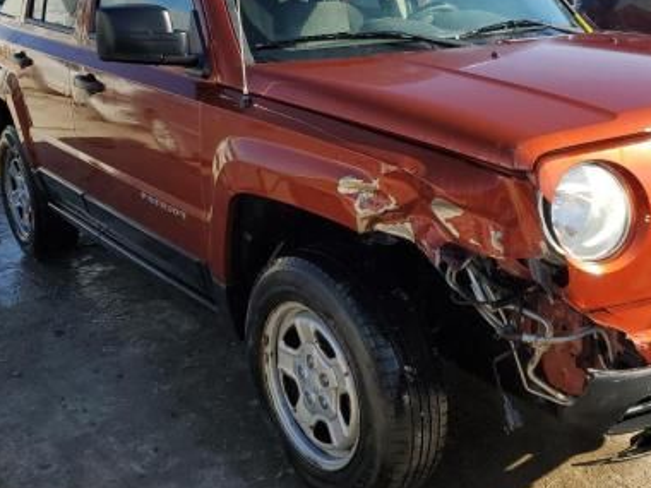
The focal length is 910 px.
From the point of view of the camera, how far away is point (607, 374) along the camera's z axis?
86.1 inches

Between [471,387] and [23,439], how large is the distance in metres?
1.77

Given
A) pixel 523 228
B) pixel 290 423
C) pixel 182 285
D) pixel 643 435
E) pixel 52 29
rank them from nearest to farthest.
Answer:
pixel 523 228 → pixel 643 435 → pixel 290 423 → pixel 182 285 → pixel 52 29

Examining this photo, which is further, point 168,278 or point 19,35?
point 19,35

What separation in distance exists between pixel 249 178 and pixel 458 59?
0.81 meters

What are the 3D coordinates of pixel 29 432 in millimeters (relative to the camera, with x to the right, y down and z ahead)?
(-1154, 737, 3724)

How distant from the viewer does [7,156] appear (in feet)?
19.3

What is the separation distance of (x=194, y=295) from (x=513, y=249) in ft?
6.06

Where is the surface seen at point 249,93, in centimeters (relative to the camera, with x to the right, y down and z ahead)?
(-25, -50, 306)

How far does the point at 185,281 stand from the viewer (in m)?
3.81

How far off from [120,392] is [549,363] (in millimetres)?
2293

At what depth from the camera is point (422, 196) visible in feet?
7.85

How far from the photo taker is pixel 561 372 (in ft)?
7.35

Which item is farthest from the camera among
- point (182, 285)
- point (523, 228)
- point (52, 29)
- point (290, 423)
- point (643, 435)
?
point (52, 29)

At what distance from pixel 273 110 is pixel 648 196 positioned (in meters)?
1.25

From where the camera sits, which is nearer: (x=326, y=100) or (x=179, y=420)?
(x=326, y=100)

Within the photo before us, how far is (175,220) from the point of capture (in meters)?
3.72

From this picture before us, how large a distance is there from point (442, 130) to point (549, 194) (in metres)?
0.37

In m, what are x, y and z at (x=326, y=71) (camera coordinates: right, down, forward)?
(0.00, -0.57, 2.97)

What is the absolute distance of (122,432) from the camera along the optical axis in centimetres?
368

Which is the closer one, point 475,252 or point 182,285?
point 475,252

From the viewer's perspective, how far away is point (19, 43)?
5032 millimetres

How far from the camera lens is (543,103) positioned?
2.43m
